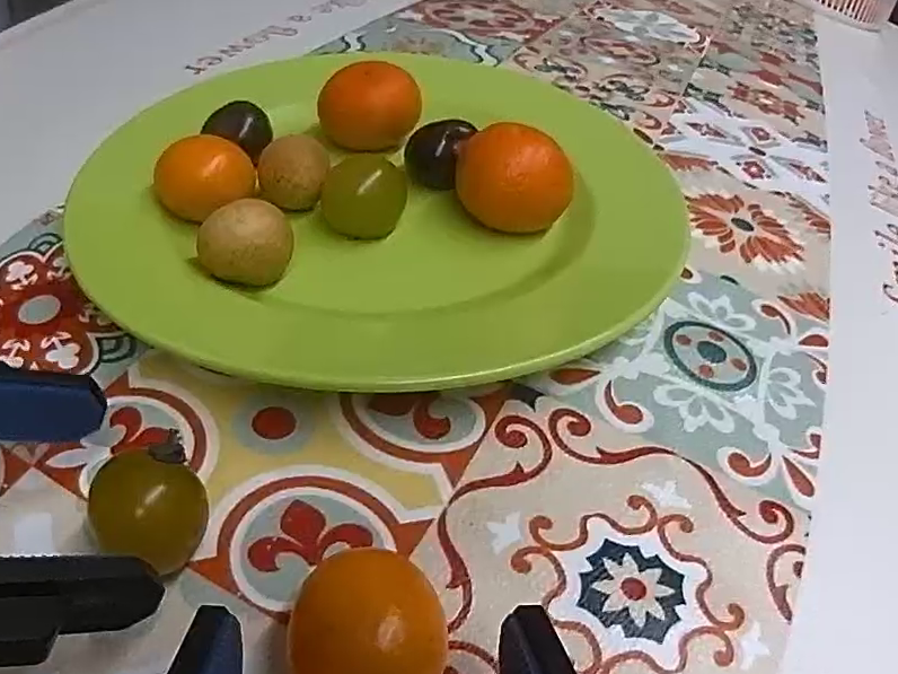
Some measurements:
Reading the picture as a north-up map, is the green fruit at <362, 194> further south than the orange at <369, 627>?
no
For a loop over y counting down from height-1 in top-left-origin pixel coordinates, which is reached first, the orange at <369, 627> or the green fruit at <362, 194>?
the orange
Which statement about distance from the camera is true: the orange at <369, 627> is nearer or the green fruit at <362, 194> is nearer?
the orange is nearer
